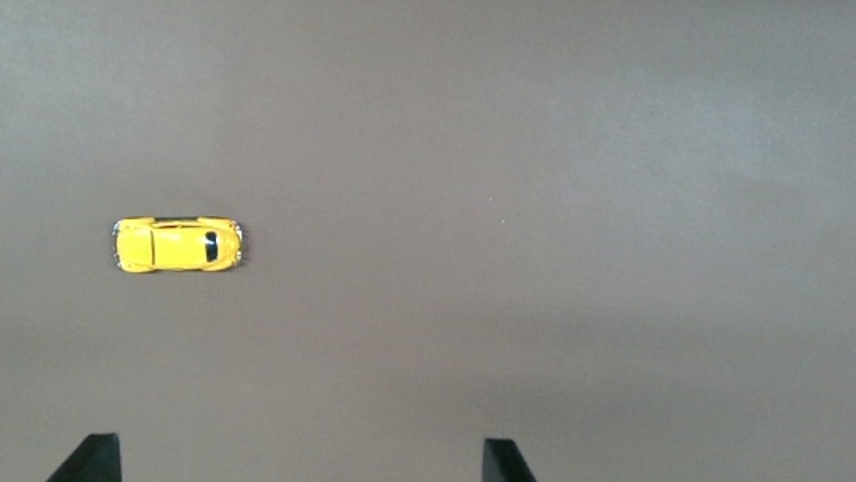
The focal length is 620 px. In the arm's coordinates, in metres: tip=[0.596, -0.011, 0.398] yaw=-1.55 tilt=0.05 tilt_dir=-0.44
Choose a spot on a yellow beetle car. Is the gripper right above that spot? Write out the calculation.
Yellow beetle car: pixel (149, 244)
Where the gripper would land: (322, 261)
Gap right in the picture ≈ -0.146 m
Gap up in the picture ≈ 0.021 m
Picture right, in the arm's axes = (cos(yaw), sin(yaw)) = (cos(-1.55), sin(-1.55)) = (0.021, -1.000)
Picture up, in the arm's axes = (-sin(yaw), cos(yaw)) = (1.000, 0.021)
Move = gap right × picture right + gap up × picture up = -0.146 × (0.021, -1.000) + 0.021 × (1.000, 0.021) = (0.018, 0.146) m
Goal = tip + move = (0.596, -0.011) + (0.018, 0.146) = (0.614, 0.135) m
Distance to move = √(0.018² + 0.146²) = 0.147 m
Lined up (within 0.02 m)? 0.147 ≥ 0.02, so no
